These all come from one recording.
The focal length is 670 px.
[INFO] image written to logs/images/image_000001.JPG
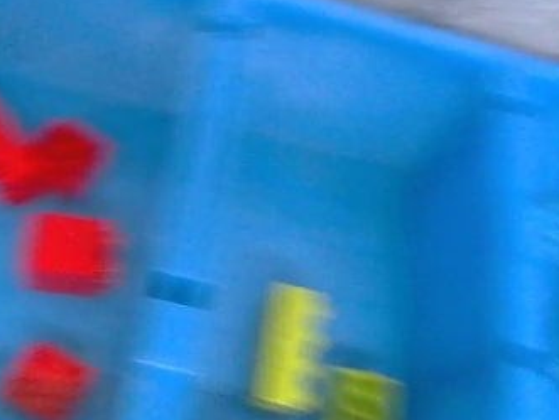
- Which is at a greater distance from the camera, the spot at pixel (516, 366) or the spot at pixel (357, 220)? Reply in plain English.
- The spot at pixel (357, 220) sits farther back.
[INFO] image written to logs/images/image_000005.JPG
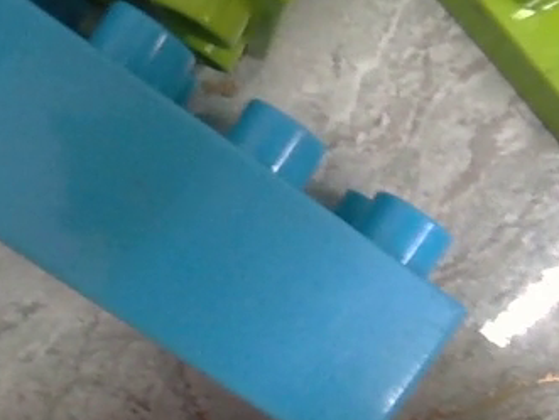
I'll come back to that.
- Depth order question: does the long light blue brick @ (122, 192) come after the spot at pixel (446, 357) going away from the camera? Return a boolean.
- false
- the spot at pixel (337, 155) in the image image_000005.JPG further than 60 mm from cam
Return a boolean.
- true
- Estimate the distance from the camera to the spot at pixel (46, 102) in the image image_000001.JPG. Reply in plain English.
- It's roughly 400 mm from the lens.
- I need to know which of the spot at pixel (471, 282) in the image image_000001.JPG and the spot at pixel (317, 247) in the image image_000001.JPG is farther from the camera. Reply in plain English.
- The spot at pixel (317, 247) in the image image_000001.JPG is the more distant one.
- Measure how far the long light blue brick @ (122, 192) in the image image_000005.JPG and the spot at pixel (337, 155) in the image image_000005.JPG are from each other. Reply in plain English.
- ~40 mm
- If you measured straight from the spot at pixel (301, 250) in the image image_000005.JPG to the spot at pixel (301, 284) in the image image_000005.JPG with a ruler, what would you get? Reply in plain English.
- Roughly 3 mm.
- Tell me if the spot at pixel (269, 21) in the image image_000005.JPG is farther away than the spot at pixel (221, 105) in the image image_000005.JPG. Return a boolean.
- false
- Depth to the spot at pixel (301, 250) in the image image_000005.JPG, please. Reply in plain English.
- Somewhere near 61 mm.
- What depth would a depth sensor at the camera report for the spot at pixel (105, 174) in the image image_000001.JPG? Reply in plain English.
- It's 391 mm away.
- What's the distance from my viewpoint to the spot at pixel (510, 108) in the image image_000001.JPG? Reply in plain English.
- I'd say 353 mm.
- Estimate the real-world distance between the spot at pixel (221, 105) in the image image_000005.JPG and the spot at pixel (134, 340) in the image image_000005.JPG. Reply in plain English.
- My estimate is 34 mm.
